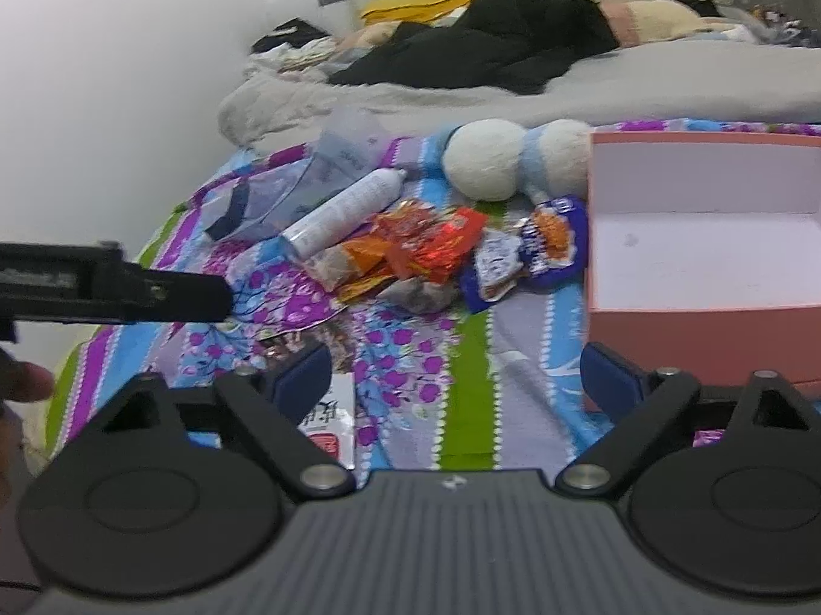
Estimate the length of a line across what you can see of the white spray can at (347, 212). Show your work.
Physical size ≈ 5.6 cm
Opposite edges: (336, 194), (357, 227)
Apparent size = sqrt((357 - 336)^2 + (227 - 194)^2) = 39 px
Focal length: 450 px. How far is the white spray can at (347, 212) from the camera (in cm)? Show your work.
Depth = focal length * physical size / apparent size = 450 * 5.6 / 39 = 64.6 cm
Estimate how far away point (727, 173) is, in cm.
48.8
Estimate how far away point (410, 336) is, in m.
0.450
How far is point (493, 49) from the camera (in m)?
0.894
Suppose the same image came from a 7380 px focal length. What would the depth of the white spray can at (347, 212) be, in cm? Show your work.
Depth = focal length * physical size / apparent size = 7380 * 5.6 / 39 = 1059.7 cm
